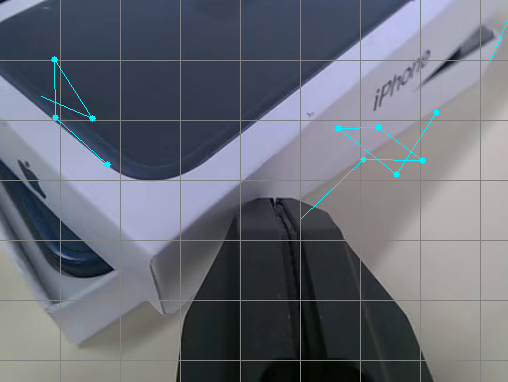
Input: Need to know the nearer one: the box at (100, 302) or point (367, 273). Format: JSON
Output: {"answer": "point (367, 273)"}
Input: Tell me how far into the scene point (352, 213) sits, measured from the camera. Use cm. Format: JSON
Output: {"answer_cm": 14.1}
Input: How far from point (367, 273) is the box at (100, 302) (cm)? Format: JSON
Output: {"answer_cm": 6.5}
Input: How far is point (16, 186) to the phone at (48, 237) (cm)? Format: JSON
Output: {"answer_cm": 1.8}
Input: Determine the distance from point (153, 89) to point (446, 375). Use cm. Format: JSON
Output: {"answer_cm": 9.4}
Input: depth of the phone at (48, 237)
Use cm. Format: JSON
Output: {"answer_cm": 11.1}
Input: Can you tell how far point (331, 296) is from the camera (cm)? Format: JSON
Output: {"answer_cm": 6.6}
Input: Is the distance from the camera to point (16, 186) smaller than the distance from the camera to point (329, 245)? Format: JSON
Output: {"answer": false}
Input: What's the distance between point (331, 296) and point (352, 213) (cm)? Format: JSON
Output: {"answer_cm": 7.8}
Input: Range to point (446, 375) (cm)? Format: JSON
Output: {"answer_cm": 11.4}
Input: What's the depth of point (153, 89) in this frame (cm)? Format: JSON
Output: {"answer_cm": 10.1}
